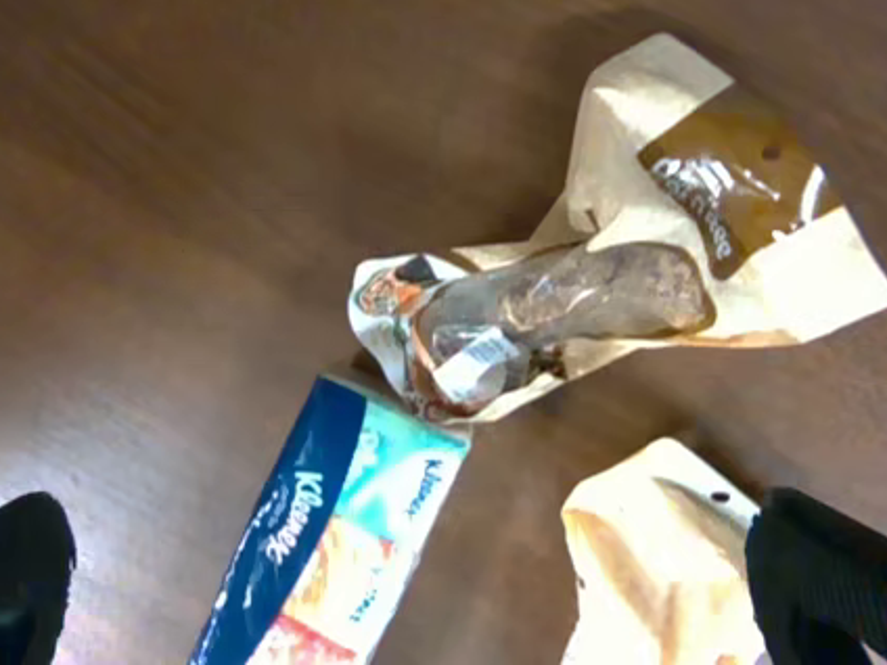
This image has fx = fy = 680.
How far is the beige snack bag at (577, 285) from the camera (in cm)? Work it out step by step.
Physical span ≈ 20.2 cm
Edges: (399, 392), (806, 148)
Span in the image = √((806 − 399)² + (392 − 148)²) = 475 px
Distance from the camera = focal length × physical span / span in the image = 680 × 20.2 / 475 = 28.9 cm
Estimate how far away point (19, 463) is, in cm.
37.1
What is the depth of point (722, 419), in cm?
32.8
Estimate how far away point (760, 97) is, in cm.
32.6
